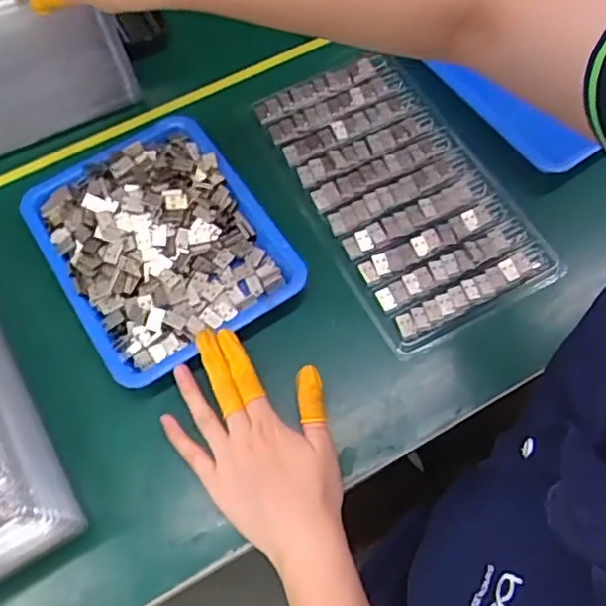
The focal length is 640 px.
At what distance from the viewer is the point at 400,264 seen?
53.1 cm

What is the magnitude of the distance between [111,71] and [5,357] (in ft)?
0.910

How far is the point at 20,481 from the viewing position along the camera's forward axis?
1.345 feet

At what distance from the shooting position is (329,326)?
517 millimetres

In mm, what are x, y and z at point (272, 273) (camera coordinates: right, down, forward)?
(-25, -24, 529)

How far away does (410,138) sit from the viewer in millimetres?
579

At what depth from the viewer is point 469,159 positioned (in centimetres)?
56.8

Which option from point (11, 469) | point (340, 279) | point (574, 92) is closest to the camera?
point (574, 92)

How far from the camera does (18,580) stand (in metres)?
0.455

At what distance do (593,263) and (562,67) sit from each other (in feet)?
0.736

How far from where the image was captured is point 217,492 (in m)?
0.453

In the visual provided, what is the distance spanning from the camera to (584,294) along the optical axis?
0.537 metres

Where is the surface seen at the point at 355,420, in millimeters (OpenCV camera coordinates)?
(41, 91, 491)

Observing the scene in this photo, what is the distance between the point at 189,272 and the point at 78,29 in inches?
8.80

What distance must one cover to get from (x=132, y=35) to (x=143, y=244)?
23.7cm

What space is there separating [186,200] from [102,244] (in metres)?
0.078

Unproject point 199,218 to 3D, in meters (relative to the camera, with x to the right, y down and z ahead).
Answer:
(-0.087, -0.072, 0.537)

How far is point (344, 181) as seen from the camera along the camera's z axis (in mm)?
566

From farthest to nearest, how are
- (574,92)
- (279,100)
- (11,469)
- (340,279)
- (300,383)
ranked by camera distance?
(279,100) > (340,279) > (300,383) > (11,469) > (574,92)

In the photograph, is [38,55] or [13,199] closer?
[38,55]

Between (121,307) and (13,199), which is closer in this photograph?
(121,307)

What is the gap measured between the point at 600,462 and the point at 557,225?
0.336 meters

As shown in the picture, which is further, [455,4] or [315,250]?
[315,250]
